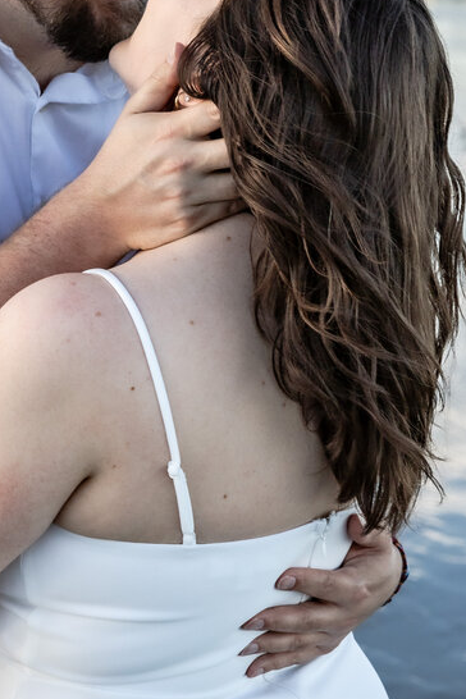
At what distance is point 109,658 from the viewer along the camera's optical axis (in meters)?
1.90

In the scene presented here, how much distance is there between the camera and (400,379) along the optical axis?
2.01 metres

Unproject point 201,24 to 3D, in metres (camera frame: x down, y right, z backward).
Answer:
(-0.45, -0.04, -2.08)

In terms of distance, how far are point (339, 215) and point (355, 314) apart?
0.13 m

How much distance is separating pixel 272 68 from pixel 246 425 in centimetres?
45

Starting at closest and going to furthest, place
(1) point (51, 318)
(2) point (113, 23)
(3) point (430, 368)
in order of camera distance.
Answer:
(1) point (51, 318) → (3) point (430, 368) → (2) point (113, 23)

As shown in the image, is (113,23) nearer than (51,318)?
No

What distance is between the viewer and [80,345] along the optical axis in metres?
1.76

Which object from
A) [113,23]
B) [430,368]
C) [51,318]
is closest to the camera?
[51,318]

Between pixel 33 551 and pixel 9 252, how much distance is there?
480 mm

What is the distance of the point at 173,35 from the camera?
2.15 meters

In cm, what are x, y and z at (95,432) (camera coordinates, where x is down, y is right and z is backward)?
(10, -16, -179)

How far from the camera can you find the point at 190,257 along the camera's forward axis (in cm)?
194

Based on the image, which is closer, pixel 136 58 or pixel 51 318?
pixel 51 318

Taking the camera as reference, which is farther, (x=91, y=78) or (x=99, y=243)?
(x=91, y=78)

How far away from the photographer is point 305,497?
2.03 metres

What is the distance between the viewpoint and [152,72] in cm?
218

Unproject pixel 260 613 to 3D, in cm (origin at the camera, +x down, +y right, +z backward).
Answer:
(35, 4, -204)

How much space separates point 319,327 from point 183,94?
439 millimetres

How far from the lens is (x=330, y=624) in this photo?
7.03 ft

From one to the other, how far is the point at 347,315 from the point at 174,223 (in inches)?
12.0

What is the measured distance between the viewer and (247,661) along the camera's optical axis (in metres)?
2.05

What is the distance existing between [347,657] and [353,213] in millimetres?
766
